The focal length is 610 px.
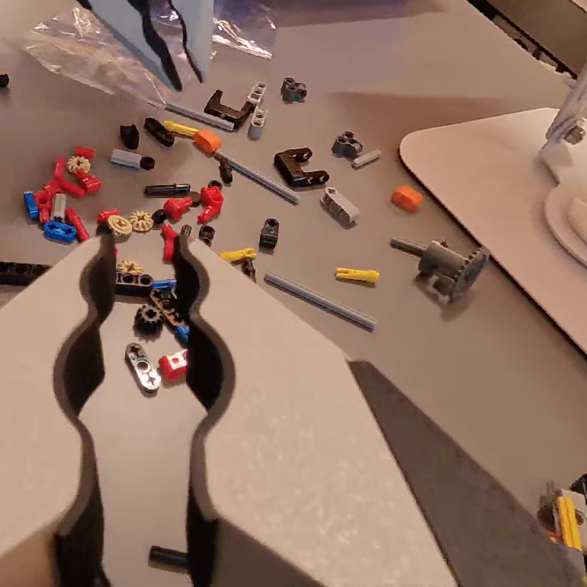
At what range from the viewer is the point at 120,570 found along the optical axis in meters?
0.198

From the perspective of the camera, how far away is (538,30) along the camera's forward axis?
1.905 feet

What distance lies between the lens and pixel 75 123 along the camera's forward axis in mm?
336

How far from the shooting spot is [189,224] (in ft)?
1.025

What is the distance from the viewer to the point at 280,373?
0.094 metres

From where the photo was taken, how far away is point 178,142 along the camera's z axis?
1.153ft

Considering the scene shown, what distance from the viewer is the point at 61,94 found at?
0.349 m

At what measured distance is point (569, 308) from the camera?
35.3 cm
